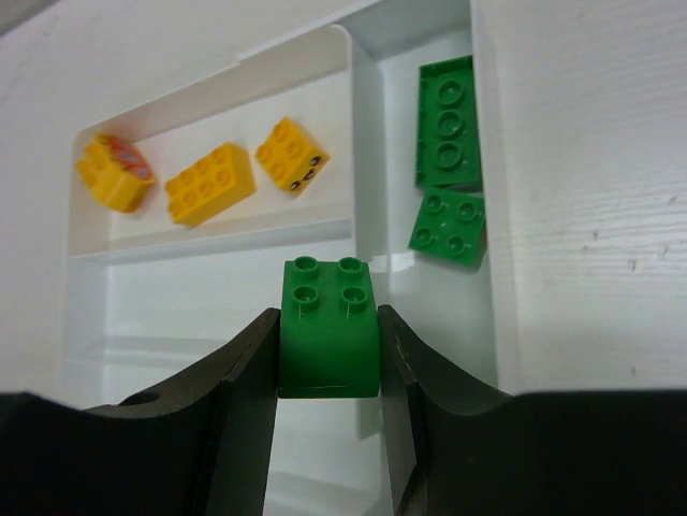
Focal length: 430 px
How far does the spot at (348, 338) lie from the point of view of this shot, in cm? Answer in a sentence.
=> The distance from the camera to the spot at (348, 338) is 13.3 centimetres.
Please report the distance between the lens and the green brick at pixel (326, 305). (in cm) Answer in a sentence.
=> The camera is separated from the green brick at pixel (326, 305) by 14.2 centimetres.
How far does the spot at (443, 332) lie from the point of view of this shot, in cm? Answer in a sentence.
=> The distance between the lens and the spot at (443, 332) is 21.1 centimetres.
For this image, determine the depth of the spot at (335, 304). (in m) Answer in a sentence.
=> From where the picture was taken, the spot at (335, 304) is about 0.143 metres away.
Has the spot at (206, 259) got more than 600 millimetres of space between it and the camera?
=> No
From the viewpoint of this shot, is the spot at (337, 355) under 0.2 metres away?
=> Yes
